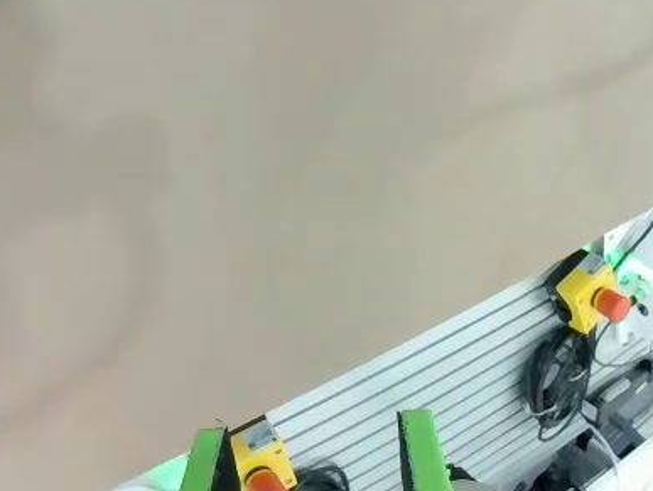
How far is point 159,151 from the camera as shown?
1.091 feet

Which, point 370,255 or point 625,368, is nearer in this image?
point 370,255

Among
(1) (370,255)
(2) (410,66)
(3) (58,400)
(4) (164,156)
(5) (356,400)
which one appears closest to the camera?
(4) (164,156)

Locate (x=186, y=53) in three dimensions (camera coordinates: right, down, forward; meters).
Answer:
(-0.076, -0.106, 0.318)

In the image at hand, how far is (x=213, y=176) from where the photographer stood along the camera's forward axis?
1.163 feet

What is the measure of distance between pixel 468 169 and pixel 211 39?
0.219 metres

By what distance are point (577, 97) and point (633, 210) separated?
0.172m

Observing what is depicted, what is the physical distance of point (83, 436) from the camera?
376 millimetres

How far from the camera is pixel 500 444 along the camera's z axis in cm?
87.9

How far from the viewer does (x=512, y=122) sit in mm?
451

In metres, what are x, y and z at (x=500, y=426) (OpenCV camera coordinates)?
(0.260, 0.265, 0.858)

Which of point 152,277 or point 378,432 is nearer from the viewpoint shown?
point 152,277

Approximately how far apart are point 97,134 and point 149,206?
0.054 metres

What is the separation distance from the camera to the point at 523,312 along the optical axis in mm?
778

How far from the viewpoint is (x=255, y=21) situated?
330 mm

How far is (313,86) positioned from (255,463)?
0.376m

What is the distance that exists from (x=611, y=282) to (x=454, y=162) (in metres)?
0.426

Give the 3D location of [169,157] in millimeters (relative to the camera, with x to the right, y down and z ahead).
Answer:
(-88, -50, 337)

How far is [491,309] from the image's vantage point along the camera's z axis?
74.3cm

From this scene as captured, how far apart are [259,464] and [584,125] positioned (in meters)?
0.440

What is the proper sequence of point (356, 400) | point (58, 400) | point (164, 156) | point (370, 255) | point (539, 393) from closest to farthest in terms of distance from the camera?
point (164, 156), point (58, 400), point (370, 255), point (356, 400), point (539, 393)

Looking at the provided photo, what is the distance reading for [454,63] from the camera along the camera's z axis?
406 millimetres

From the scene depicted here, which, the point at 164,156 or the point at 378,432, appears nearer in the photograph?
the point at 164,156
